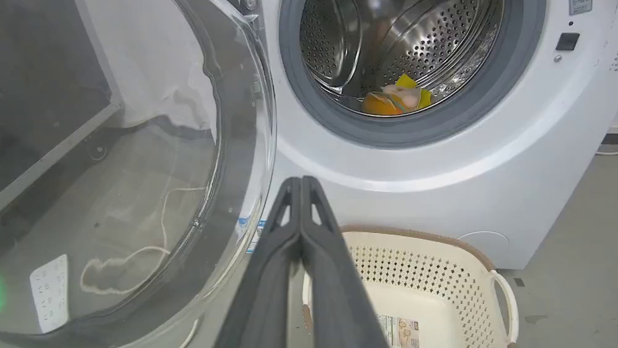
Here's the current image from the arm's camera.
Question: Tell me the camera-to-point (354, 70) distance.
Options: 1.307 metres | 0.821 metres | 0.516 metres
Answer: 0.821 metres

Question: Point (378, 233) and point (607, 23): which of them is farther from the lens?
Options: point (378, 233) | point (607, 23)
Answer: point (378, 233)

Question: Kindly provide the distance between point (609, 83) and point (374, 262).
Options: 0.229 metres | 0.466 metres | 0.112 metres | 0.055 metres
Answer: 0.466 metres

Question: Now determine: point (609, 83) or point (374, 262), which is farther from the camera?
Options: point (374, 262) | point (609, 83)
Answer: point (374, 262)

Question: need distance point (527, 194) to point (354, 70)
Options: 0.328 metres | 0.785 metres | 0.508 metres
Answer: 0.508 metres

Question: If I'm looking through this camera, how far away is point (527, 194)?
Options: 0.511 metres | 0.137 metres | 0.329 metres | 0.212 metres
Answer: 0.511 metres

